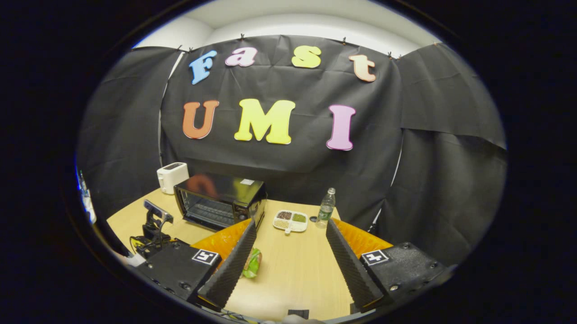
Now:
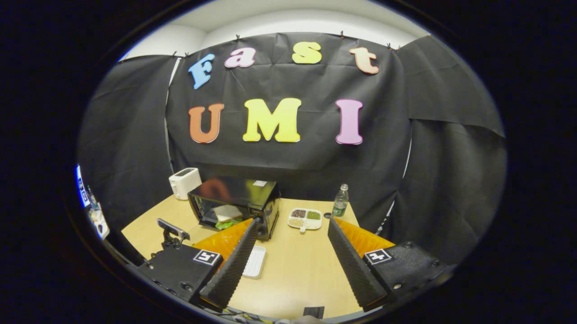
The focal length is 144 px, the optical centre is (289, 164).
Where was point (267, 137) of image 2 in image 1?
[259, 138]
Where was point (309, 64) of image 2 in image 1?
[308, 68]
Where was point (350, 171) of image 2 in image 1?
[339, 176]
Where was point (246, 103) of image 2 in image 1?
[241, 102]
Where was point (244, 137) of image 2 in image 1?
[236, 136]
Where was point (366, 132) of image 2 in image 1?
[357, 139]
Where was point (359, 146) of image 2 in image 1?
[349, 152]
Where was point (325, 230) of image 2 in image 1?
[310, 233]
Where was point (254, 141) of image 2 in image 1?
[245, 141]
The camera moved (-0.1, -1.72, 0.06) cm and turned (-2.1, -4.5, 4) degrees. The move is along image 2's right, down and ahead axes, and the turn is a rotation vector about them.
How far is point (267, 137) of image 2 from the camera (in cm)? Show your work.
In image 1: (259, 138)
Lens distortion: small
With the camera's turn undone = (259, 138) rotated by (2.1, 4.5, -4) degrees = (269, 135)
Disparity in x = 269 − 267 = 2 px, too small to triangulate
Depth ≈ 81.5 cm
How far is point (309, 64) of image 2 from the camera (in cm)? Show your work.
In image 1: (308, 68)
Lens distortion: too large to triangulate
Depth ≈ 65.8 cm
